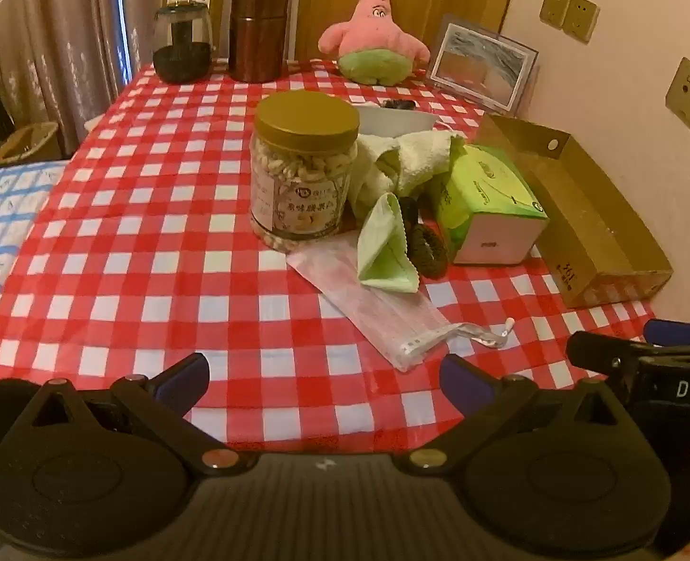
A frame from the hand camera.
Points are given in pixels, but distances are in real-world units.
The estimated distance from the spot at (286, 128) to the spot at (519, 350) is 296 mm.
The distance from the camera to the spot at (289, 221) comes out to 326 mm.
Of the spot at (286, 128) and the spot at (536, 420), the one nearer the lens is the spot at (536, 420).
The estimated depth of the spot at (328, 237) from the camera is 359 mm.
